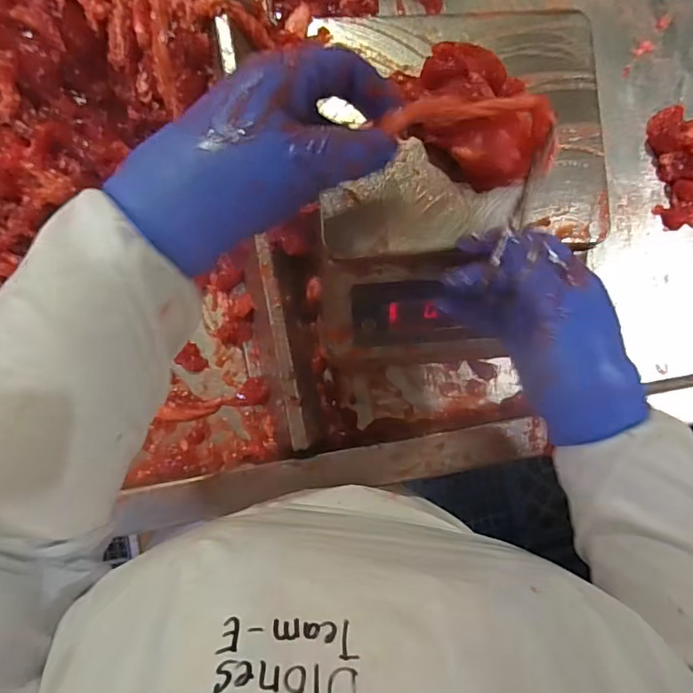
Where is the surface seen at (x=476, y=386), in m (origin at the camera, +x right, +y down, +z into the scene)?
(0.131, 0.041, 0.507)

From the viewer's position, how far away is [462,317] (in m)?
0.398

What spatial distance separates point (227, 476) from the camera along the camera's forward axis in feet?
1.485

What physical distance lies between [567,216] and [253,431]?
1.087 feet

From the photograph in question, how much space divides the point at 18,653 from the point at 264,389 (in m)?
0.290

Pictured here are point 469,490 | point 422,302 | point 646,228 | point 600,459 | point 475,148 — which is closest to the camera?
point 600,459

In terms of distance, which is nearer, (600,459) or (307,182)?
(307,182)

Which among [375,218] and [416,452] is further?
[416,452]

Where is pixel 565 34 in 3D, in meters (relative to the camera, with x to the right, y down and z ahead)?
(0.175, -0.247, 0.410)

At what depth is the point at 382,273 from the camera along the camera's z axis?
414 millimetres

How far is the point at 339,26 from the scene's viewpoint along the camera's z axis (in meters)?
0.407

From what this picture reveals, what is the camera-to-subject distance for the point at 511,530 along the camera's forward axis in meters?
1.089

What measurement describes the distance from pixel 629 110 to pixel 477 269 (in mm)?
341

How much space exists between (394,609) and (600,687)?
0.091 m

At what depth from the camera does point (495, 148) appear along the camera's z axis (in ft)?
1.208

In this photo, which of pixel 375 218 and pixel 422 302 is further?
pixel 422 302

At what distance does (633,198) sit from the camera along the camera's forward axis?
20.72 inches

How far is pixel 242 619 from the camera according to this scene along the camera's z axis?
203 millimetres

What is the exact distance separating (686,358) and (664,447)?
0.261m

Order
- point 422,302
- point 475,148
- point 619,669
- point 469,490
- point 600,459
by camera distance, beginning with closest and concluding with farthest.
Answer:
point 619,669 → point 600,459 → point 475,148 → point 422,302 → point 469,490

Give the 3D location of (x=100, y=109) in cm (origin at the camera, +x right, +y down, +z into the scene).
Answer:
(-22.2, -21.3, 48.5)

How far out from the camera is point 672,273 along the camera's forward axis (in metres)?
0.524

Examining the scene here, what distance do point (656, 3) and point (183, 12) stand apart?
0.483 m
